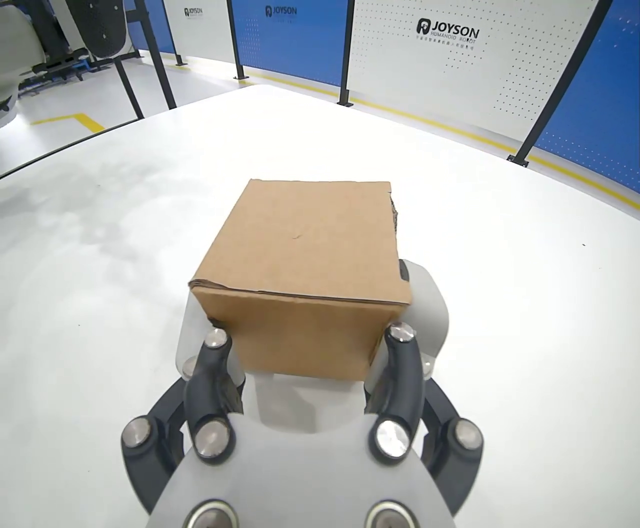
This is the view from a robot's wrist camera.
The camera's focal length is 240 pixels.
Input: Distance of the spot at <541, 450> from the lens? Measure in millimeters.
Output: Approximately 132 mm.
Input: What's the range from the camera to the spot at <238, 68>? Measure in millimeters.
Output: That's 2424 mm.
Input: need distance the spot at <265, 253> to the spot at <121, 280>
Measure in millimeters.
Output: Approximately 174 mm.
